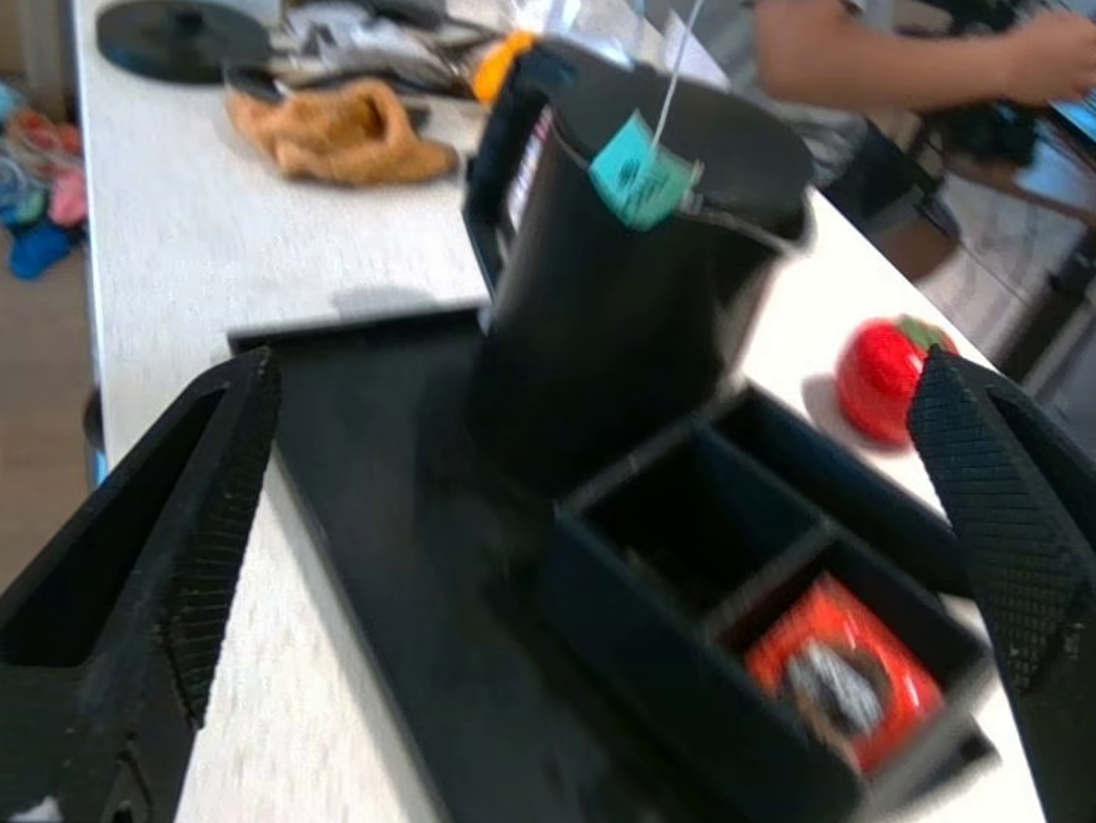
How wide is the teal tag from the gripper's point of view? Give it in centimetres.
=> I'd estimate 3.9 cm.
How far is the teal tag from where the picture was taken? Give it in centimetres.
=> That's 37.0 cm.
